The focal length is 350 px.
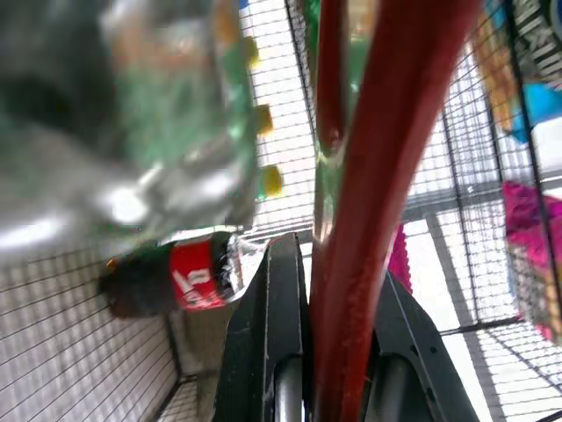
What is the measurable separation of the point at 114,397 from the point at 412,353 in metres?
0.29

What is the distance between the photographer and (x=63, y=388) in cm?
22.3

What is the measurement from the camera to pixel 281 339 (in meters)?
0.06

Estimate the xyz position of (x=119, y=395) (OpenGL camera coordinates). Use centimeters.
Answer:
(-12.6, -14.9, -27.7)

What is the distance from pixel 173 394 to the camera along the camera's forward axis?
36.0 centimetres

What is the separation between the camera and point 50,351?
0.716ft

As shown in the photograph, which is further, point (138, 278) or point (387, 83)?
point (138, 278)

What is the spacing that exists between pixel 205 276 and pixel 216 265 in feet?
0.04

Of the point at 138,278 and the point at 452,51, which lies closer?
the point at 452,51

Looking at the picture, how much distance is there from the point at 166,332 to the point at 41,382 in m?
0.17

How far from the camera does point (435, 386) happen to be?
0.183 feet

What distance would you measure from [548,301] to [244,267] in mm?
229

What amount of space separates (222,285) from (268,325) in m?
0.21

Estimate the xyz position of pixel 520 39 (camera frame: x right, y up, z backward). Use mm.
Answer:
(156, 110, -219)

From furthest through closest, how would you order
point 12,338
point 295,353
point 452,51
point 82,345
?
point 82,345 > point 12,338 > point 295,353 > point 452,51

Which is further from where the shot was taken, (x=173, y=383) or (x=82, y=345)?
(x=173, y=383)

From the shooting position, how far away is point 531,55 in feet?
0.70

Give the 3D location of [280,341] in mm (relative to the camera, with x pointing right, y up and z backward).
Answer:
(1, -23, -61)

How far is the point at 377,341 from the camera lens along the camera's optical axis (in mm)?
61

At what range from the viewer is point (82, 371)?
0.796ft

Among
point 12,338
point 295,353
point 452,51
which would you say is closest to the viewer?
point 452,51

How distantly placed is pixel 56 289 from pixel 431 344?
0.813 ft

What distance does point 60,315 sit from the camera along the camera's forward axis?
233 mm
